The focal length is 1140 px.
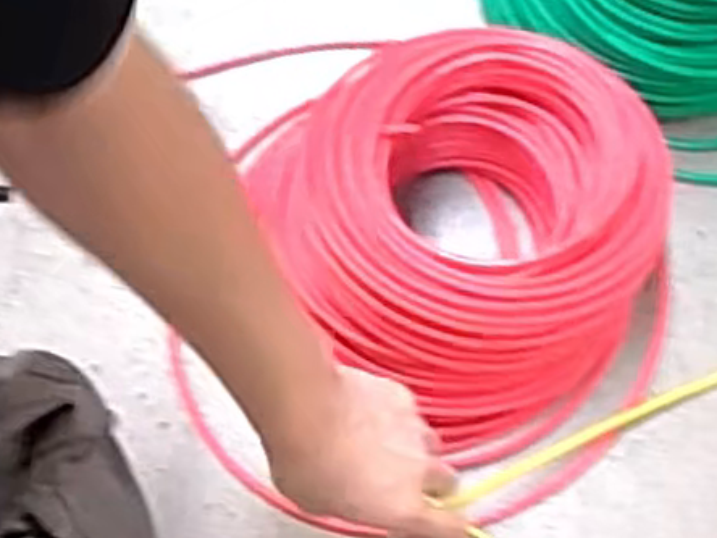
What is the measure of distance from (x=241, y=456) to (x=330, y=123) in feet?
0.770

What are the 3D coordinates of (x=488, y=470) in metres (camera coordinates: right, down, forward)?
(0.088, 0.137, 0.775)

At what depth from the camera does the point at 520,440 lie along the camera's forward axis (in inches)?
30.36

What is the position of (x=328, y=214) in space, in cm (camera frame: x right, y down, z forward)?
(-1.8, -3.4, 71.4)

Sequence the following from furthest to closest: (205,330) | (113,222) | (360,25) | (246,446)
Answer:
(360,25)
(246,446)
(205,330)
(113,222)

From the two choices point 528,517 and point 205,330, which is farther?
point 528,517

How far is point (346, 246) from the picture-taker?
0.710m

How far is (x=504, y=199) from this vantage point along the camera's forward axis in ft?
2.740

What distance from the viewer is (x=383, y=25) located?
90.0cm

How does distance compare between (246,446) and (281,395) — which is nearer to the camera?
(281,395)

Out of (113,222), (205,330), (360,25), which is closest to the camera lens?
(113,222)

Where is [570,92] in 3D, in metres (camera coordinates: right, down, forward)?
(0.140, -0.116, 0.744)

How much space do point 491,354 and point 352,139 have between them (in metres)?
0.163

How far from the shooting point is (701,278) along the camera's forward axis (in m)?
0.799

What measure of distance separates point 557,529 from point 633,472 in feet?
0.212

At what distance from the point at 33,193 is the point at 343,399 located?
185mm

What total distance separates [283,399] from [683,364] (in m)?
0.355

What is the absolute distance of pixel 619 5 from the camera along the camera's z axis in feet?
2.502

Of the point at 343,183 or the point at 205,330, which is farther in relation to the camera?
the point at 343,183

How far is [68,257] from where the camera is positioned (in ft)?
2.799

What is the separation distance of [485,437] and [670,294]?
164 mm

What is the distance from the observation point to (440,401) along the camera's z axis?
29.45 inches

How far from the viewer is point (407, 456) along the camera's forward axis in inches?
23.21
